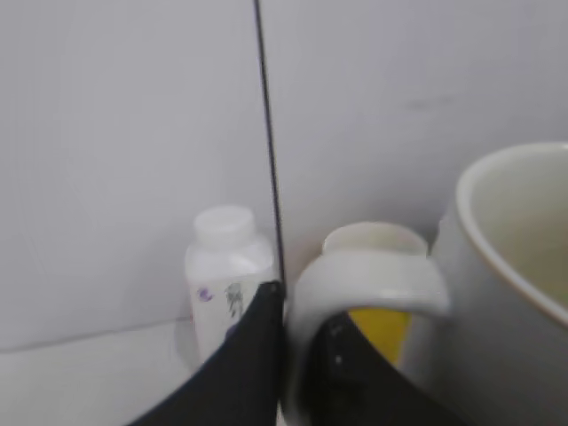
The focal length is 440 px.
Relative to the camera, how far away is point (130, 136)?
0.312m

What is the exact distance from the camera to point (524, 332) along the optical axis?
0.265 feet

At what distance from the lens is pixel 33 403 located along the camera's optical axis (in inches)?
11.83

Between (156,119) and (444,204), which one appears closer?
(156,119)

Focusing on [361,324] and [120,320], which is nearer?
[361,324]

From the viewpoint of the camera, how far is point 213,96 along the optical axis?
1.035ft

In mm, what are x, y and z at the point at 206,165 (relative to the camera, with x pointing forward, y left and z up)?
(333, 60, 25)

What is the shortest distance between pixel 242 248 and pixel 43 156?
0.154m

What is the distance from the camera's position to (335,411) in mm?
64

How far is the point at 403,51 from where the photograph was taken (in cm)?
34.5

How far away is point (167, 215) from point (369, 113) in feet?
0.595

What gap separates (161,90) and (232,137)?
61 mm

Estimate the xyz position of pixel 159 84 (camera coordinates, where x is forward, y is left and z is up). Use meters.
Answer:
(0.304, 0.087, 0.079)

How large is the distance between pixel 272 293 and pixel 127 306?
290 millimetres

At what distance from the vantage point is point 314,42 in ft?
1.060

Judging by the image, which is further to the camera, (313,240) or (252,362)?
(313,240)

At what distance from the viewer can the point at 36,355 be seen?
0.347 m
